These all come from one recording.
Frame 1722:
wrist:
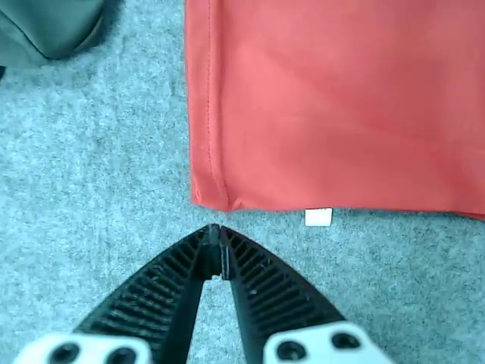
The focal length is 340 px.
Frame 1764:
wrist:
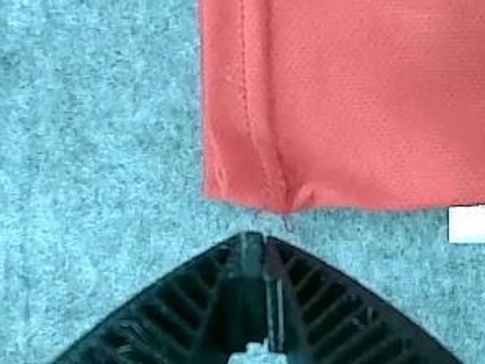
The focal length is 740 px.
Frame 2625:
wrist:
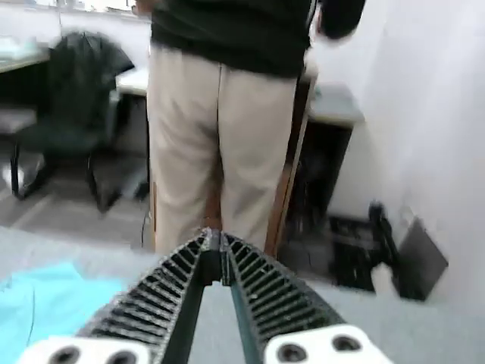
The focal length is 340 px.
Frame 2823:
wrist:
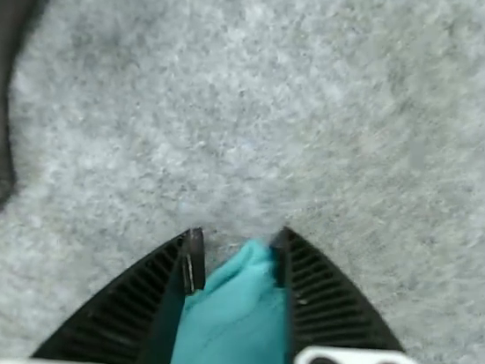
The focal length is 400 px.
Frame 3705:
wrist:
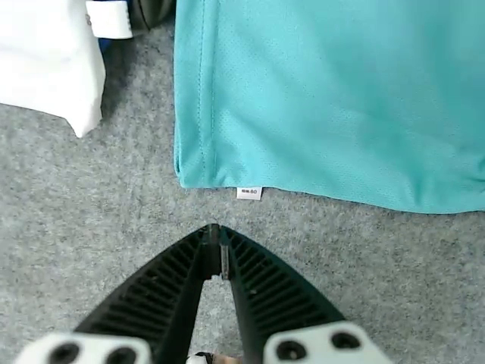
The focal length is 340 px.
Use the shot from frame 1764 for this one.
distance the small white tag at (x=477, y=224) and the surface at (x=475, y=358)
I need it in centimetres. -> 3.8 centimetres
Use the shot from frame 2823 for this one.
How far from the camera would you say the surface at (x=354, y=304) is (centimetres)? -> 9.6 centimetres
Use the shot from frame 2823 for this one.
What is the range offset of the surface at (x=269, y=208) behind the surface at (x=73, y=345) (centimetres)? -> 6.0 centimetres
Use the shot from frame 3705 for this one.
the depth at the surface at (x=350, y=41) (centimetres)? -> 17.0 centimetres
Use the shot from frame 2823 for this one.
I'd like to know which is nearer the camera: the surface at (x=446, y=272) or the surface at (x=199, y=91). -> the surface at (x=199, y=91)
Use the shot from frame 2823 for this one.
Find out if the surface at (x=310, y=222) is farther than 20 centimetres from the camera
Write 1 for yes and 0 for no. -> 0
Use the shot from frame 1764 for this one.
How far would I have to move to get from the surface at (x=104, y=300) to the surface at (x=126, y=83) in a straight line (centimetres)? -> 6.2 centimetres
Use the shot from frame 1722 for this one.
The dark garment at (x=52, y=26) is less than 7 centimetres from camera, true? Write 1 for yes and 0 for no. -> 0
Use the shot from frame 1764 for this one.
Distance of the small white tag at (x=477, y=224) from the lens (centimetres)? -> 20.2 centimetres
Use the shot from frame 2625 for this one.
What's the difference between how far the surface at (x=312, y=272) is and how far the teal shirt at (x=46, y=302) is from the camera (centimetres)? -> 91.2 centimetres
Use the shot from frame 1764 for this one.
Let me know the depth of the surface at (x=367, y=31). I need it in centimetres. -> 19.3 centimetres
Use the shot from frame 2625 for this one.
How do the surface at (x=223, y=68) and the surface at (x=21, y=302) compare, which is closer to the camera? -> the surface at (x=21, y=302)
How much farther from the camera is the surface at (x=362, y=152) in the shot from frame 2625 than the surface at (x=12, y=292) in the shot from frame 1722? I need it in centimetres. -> 128.7 centimetres
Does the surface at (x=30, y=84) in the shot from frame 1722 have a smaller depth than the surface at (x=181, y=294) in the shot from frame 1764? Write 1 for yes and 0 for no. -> 0
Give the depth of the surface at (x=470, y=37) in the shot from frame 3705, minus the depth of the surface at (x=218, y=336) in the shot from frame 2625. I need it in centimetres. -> -32.0 centimetres
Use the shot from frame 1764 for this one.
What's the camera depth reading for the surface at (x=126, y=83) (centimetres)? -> 20.6 centimetres
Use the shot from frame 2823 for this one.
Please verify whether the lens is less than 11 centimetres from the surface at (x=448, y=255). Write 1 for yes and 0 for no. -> 0
